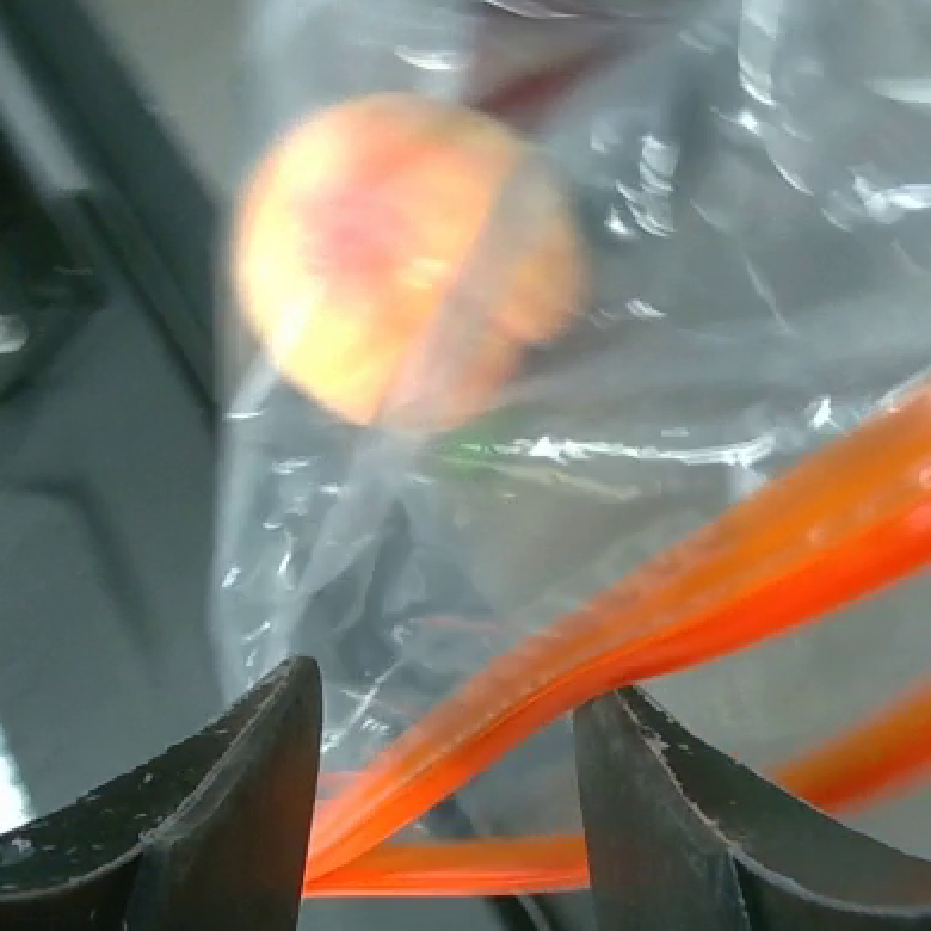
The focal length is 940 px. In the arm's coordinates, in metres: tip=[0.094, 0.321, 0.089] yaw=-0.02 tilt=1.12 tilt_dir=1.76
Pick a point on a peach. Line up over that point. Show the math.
Peach: pixel (409, 242)
Going straight down, the gripper lands at: (585, 698)
Error right in the picture ≈ -0.029 m
Error up in the picture ≈ 0.103 m
Picture right, in the arm's axes = (cos(yaw), sin(yaw)) = (cos(-0.02), sin(-0.02)) = (1.000, -0.020)
Picture up, in the arm's axes = (-sin(yaw), cos(yaw)) = (0.020, 1.000)
Move = error right × picture right + error up × picture up = -0.029 × (1.000, -0.020) + 0.103 × (0.020, 1.000) = (-0.027, 0.104) m
Target = tip + move = (0.094, 0.321) + (-0.027, 0.104) = (0.067, 0.425) m
Length of the move = √((-0.027)² + 0.104²) = 0.107 m
Lined up already (within 0.02 m)? 0.107 ≥ 0.02, so no
